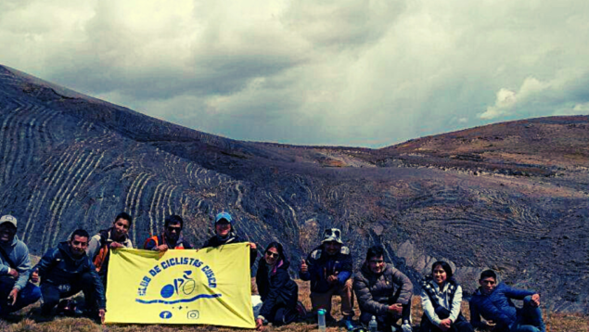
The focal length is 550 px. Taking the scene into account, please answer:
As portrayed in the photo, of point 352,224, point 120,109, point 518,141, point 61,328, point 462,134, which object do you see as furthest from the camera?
point 462,134

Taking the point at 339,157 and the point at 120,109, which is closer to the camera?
the point at 120,109

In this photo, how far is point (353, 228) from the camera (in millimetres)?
19316

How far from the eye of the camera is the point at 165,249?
384 inches

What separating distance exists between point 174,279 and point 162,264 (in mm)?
337

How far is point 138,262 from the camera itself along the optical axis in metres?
9.76

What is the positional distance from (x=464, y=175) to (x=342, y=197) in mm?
7612

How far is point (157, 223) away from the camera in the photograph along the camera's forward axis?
17.6 metres

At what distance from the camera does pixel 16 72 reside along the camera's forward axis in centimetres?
3337

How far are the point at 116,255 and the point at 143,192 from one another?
9481mm

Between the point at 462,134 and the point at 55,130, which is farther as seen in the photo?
the point at 462,134

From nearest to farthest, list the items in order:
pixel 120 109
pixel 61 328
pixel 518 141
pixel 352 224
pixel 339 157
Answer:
pixel 61 328, pixel 352 224, pixel 120 109, pixel 339 157, pixel 518 141

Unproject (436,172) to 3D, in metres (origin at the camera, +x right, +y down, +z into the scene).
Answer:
(6.71, 0.29, 25.72)

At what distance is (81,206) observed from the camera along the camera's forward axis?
709 inches

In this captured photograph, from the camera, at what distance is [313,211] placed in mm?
20239

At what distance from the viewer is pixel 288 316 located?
386 inches

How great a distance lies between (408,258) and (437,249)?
3.24 feet

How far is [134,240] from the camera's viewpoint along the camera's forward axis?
1692 centimetres

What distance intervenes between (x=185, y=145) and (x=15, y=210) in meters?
10.3

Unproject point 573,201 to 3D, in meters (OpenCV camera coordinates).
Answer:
(10.31, 1.32, 19.79)

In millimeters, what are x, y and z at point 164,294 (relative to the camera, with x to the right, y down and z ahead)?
(-2226, 2218, 9607)

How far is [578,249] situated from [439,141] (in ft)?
149

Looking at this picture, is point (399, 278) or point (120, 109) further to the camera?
point (120, 109)
